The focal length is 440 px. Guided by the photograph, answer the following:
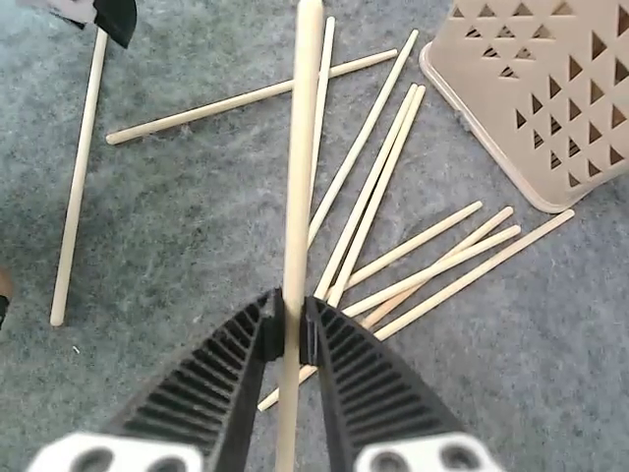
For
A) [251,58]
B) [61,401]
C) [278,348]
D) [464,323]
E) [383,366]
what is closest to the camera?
[383,366]

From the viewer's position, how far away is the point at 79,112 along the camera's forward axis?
0.258 m

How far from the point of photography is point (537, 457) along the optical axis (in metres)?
0.240

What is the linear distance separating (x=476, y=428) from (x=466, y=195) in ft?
0.449

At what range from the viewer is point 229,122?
0.890ft

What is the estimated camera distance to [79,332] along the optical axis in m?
0.222

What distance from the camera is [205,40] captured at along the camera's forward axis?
28.7cm

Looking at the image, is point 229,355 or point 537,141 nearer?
point 229,355

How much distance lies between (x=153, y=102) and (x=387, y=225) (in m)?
0.159

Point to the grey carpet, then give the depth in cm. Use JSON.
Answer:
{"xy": [197, 226], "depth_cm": 24.8}

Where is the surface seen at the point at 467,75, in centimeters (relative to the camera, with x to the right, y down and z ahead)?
(9.1, -10.3, 28.4)

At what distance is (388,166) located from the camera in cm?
27.5

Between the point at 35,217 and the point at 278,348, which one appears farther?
the point at 35,217

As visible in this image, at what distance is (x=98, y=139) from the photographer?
25.4cm

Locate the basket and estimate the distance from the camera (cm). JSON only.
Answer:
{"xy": [532, 98], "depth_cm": 25.2}

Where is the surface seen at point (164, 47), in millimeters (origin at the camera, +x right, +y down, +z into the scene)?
(-101, -119, 281)

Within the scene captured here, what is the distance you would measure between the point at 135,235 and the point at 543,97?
0.237 metres

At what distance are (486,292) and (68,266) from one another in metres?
0.231

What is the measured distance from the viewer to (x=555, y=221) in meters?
0.285
